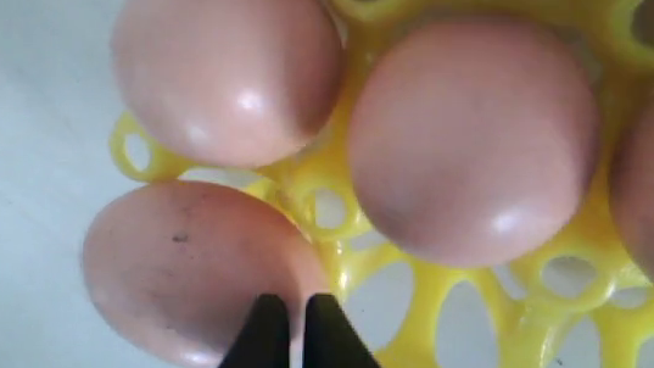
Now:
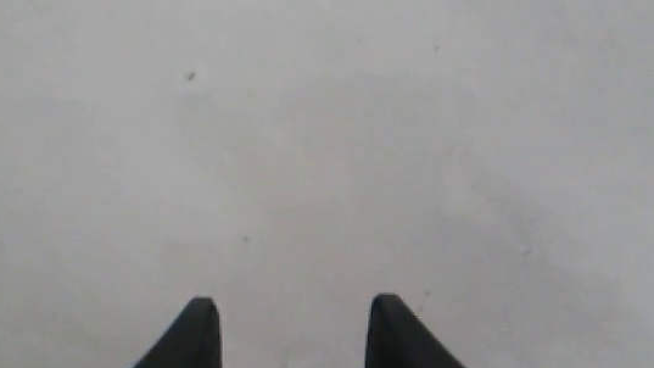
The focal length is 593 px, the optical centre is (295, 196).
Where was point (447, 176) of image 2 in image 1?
out of view
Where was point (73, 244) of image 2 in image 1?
out of view
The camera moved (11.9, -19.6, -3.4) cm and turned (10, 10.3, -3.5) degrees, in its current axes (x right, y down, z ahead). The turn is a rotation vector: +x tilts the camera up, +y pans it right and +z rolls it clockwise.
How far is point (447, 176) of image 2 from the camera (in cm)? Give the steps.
Same point in image 1: out of view, so can't triangulate
Estimated depth ≈ 13.6 cm
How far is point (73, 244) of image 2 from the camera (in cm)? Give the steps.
Same point in image 1: out of view, so can't triangulate
Estimated depth ≈ 15.3 cm
